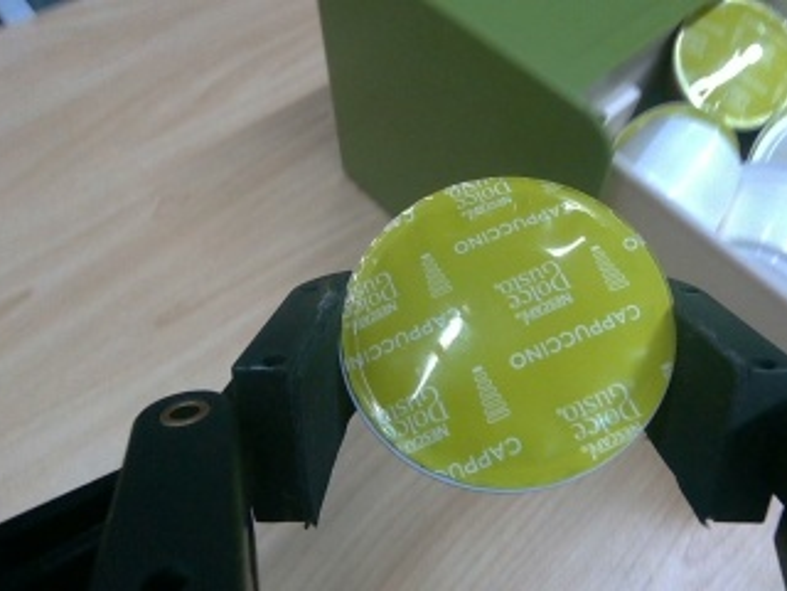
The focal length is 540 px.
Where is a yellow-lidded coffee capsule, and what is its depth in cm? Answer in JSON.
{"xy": [510, 316], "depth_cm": 7.6}
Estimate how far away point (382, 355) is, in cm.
7.7
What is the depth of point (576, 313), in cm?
7.6
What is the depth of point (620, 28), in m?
0.156
